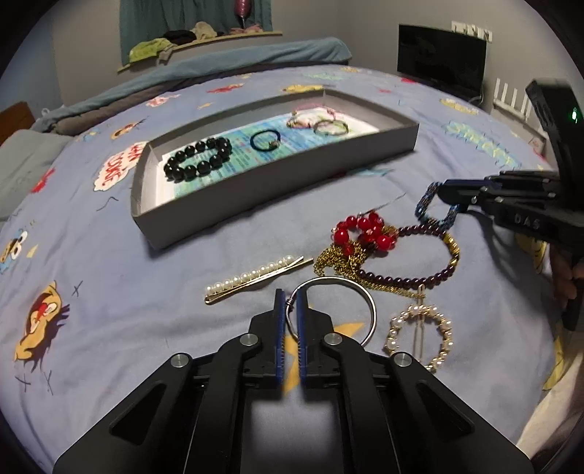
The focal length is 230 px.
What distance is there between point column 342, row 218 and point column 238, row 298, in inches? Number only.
3.5
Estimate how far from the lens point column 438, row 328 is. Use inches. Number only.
3.8
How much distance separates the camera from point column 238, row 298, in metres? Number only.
0.119
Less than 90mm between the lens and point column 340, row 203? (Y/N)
N
